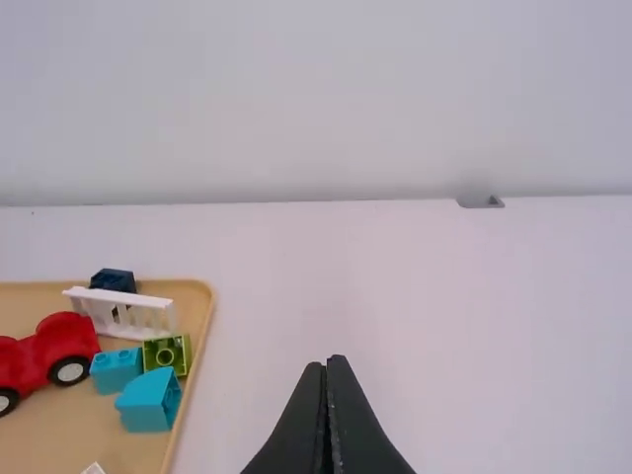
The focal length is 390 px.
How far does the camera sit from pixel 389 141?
549 millimetres

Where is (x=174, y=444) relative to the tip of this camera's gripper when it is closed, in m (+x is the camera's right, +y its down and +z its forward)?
(-0.103, 0.105, 0.167)

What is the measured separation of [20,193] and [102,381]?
43.7 centimetres

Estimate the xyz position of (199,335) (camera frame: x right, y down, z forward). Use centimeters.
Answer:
(-10.8, 8.2, 33.2)

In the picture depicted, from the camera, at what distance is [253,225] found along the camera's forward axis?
19.87 inches

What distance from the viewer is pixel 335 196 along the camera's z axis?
59.0 centimetres

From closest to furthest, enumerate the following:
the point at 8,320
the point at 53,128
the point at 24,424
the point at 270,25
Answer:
the point at 24,424
the point at 8,320
the point at 270,25
the point at 53,128

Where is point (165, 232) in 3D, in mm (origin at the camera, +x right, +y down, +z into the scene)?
(-204, -11, 492)

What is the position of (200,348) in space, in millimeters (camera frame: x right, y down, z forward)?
(-104, 90, 322)

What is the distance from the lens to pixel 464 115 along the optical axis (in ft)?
1.745

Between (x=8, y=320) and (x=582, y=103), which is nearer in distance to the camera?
(x=8, y=320)

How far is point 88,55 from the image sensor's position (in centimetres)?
47.4

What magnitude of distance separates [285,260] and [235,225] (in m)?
0.104

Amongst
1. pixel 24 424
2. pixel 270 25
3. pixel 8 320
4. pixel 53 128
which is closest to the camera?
pixel 24 424

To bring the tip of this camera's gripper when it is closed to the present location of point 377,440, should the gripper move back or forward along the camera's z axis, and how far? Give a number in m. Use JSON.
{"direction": "back", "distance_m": 0.037}

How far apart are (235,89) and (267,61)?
55 millimetres

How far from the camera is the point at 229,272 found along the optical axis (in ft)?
1.394

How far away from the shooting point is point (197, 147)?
542 mm

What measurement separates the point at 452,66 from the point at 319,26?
179 millimetres

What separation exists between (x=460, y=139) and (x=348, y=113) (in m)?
0.168

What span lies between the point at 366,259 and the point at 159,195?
337 millimetres

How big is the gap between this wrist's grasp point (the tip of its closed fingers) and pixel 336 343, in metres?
0.253

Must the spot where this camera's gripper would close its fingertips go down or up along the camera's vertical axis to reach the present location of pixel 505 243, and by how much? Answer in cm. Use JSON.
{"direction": "up", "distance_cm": 3.1}

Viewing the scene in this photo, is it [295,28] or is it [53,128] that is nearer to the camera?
[295,28]

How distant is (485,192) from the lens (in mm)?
597

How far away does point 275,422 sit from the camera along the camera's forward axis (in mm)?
279
